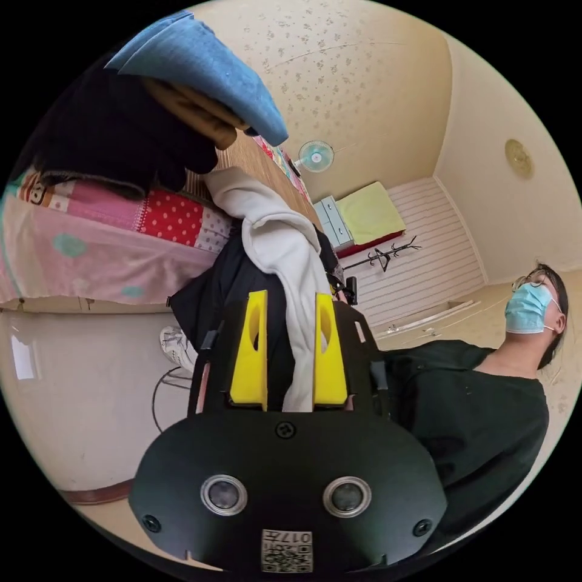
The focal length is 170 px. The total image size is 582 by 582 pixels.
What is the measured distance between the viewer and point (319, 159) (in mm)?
2301

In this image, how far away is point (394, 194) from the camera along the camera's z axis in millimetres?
3862

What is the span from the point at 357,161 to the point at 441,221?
2.846 metres

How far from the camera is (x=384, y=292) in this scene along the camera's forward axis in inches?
177.14

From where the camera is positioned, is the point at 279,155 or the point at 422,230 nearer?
the point at 279,155

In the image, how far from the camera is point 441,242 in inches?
137.91

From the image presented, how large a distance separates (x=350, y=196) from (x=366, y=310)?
3.197 meters

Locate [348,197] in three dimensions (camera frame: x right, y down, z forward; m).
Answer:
(1.425, -2.644, 3.944)

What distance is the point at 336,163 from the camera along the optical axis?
293.5 centimetres

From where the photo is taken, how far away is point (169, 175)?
24.3 cm

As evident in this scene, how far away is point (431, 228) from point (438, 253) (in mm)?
706

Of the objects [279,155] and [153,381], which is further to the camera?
[279,155]

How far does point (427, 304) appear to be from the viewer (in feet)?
12.809

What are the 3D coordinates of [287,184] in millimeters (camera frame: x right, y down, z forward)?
(-86, -1214, 1609)

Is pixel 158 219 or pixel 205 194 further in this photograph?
pixel 205 194

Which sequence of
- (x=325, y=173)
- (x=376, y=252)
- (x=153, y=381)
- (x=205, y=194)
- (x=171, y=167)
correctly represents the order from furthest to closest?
(x=376, y=252) → (x=325, y=173) → (x=153, y=381) → (x=205, y=194) → (x=171, y=167)

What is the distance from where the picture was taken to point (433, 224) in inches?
139.22

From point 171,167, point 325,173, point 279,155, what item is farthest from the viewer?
point 325,173

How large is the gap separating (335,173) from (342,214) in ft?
3.637

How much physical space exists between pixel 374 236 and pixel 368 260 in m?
0.731

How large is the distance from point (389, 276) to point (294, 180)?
3681mm

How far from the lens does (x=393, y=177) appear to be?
344.5 cm

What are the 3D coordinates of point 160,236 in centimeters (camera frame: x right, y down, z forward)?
(-34.9, -15.7, 34.4)
